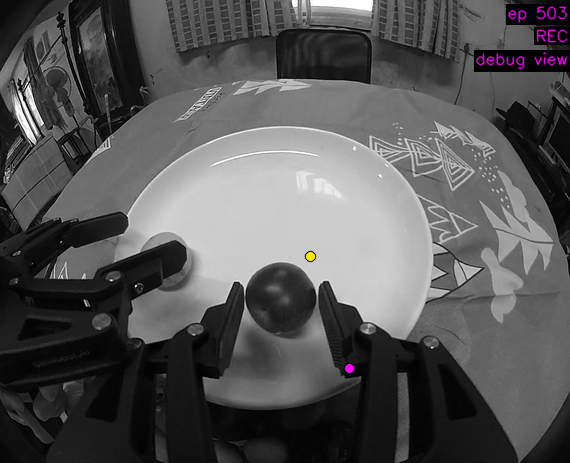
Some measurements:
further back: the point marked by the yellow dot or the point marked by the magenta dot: the point marked by the yellow dot
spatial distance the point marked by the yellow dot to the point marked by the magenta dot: 4.1 inches
